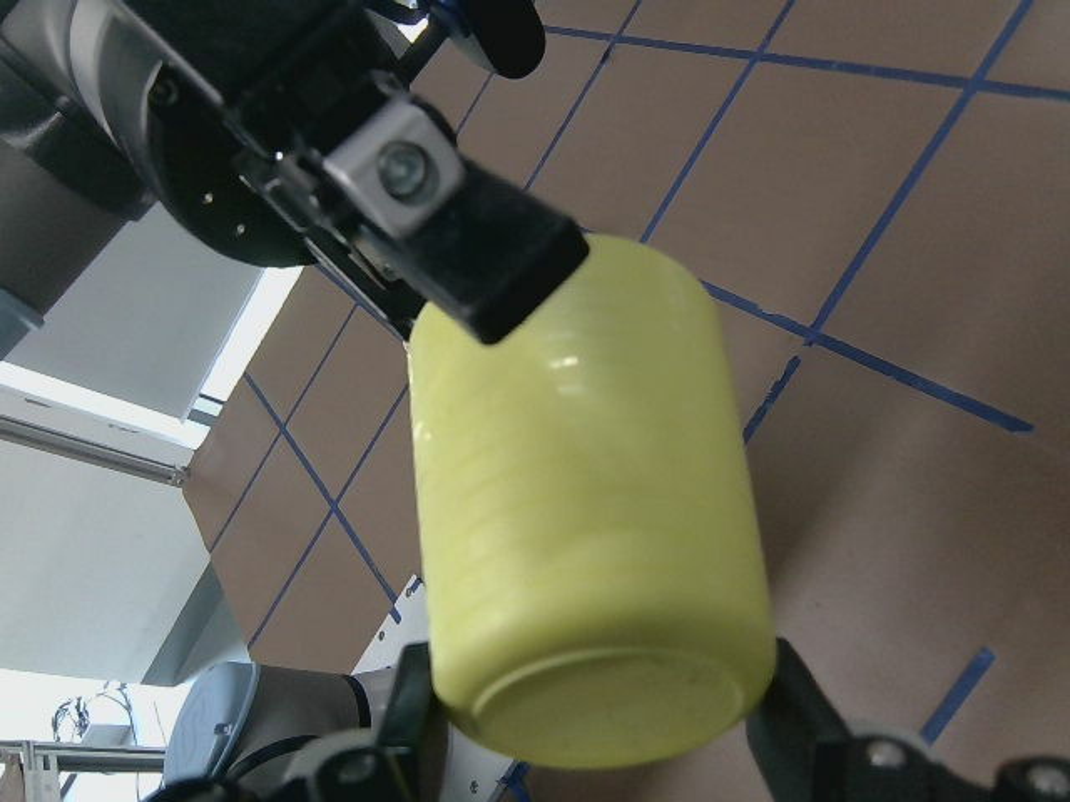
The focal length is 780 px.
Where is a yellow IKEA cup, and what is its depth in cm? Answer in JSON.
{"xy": [604, 639], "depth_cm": 12.3}
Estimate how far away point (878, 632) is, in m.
0.541
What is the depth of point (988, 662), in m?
0.490
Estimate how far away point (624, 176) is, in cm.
87.9
